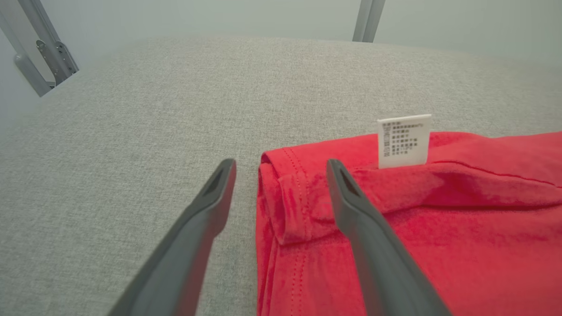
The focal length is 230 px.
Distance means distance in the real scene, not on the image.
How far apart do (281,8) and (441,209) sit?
0.69 m

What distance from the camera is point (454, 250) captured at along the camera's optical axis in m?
0.14

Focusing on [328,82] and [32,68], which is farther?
[32,68]

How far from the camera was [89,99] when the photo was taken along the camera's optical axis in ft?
0.81

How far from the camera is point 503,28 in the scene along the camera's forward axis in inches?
25.97

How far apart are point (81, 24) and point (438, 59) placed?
0.99 metres

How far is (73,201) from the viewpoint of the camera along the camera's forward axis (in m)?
0.16

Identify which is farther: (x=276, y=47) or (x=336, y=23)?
(x=336, y=23)

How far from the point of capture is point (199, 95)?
247 mm

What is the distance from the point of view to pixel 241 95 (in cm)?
24.6

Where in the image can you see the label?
(403, 140)

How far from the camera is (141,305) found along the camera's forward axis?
0.172 ft

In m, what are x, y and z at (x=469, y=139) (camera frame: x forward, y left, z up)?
(0.154, -0.128, 0.012)

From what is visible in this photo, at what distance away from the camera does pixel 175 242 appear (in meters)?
0.07

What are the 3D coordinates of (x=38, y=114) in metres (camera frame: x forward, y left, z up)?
(0.232, 0.267, 0.047)

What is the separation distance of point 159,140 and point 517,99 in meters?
0.39

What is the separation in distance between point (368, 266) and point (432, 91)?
0.27m

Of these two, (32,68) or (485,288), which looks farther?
(32,68)
